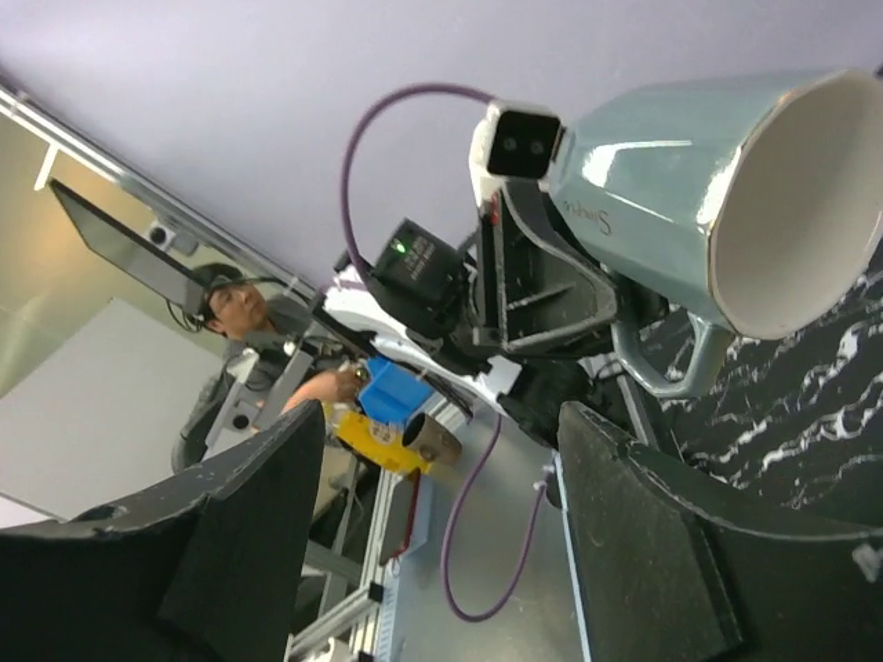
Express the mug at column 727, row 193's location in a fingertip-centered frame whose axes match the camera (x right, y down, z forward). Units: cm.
8.0, -5.9, 0.0

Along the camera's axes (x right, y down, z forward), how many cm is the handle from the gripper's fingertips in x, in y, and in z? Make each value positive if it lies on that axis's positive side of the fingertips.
9.4, -1.9, 3.8

